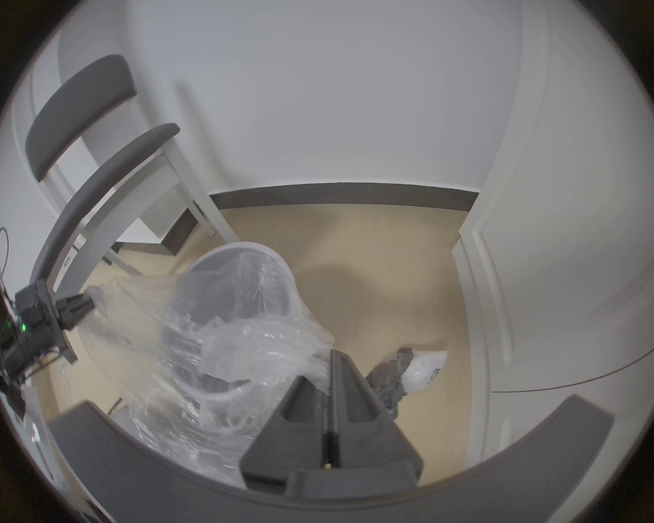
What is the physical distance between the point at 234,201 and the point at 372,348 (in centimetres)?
78.1

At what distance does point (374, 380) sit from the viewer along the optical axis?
26.2 centimetres

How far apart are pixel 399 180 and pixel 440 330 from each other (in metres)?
0.474

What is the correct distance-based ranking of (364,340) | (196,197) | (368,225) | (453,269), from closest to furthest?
1. (196,197)
2. (364,340)
3. (453,269)
4. (368,225)

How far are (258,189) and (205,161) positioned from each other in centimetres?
25.3

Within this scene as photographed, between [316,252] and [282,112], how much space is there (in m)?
0.435

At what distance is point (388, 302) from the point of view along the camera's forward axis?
16.67 inches

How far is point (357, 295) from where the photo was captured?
0.445m

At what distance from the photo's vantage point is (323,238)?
571 millimetres

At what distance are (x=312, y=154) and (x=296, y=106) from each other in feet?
0.515

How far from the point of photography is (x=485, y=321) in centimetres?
27.4

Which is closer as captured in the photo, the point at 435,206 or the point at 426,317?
the point at 426,317

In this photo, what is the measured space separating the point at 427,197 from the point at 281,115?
0.549 metres

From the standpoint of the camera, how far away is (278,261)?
0.713ft

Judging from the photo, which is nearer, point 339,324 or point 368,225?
point 339,324

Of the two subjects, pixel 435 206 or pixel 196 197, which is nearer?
pixel 196 197

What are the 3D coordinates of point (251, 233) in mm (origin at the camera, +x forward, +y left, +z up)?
(636, 286, 108)

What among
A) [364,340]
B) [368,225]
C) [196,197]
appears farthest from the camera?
[368,225]

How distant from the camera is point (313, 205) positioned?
675mm

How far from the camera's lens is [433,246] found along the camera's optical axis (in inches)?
19.69

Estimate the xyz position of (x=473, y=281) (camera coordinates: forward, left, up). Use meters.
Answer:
(0.346, -0.354, -0.048)

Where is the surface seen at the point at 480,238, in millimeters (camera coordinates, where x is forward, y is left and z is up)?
(315, -345, 52)

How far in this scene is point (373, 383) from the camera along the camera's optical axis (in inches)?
10.17
